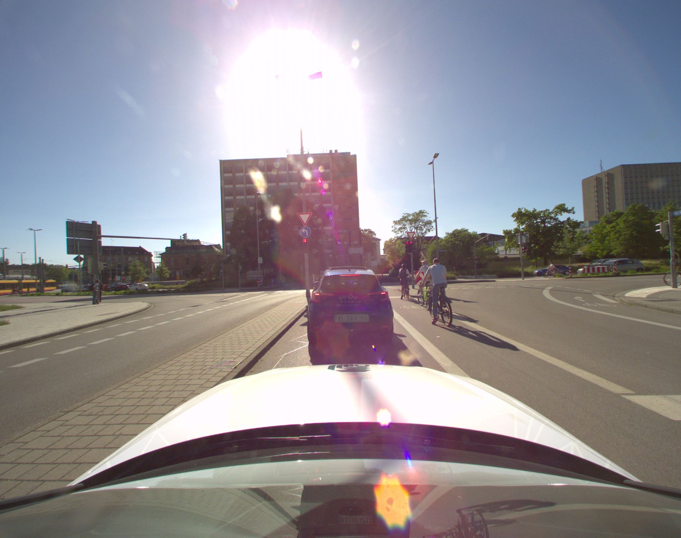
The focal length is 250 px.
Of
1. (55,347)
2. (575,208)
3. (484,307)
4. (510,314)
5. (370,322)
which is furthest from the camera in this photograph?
(575,208)

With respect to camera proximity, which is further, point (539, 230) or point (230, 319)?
point (539, 230)

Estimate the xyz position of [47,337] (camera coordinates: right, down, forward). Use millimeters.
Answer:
(-8634, 2020, 7392)

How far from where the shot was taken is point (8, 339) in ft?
23.2

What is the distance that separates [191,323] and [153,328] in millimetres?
1013

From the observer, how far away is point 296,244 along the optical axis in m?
51.9

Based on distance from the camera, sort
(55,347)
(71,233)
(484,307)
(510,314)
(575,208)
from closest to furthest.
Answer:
(55,347)
(510,314)
(484,307)
(71,233)
(575,208)

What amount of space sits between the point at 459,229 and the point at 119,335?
47.0 meters

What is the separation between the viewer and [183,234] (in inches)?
1063

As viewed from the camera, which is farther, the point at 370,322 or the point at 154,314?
the point at 154,314

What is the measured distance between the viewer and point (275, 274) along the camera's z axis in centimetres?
6671

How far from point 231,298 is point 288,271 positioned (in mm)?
35419

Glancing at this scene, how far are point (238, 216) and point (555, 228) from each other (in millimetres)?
56536

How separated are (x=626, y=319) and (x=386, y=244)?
73151mm

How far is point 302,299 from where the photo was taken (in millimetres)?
12301

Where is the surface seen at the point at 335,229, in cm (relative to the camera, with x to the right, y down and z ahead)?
(-307, -1157, 7985)

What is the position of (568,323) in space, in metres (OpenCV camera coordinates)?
(5.80, 1.43, 6.60)

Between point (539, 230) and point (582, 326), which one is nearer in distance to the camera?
point (582, 326)

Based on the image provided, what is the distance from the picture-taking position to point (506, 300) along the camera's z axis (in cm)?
1119

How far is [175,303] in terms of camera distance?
16613 mm

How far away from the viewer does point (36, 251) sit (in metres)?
57.8

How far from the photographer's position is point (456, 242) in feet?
137

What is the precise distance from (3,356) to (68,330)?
2.69 meters
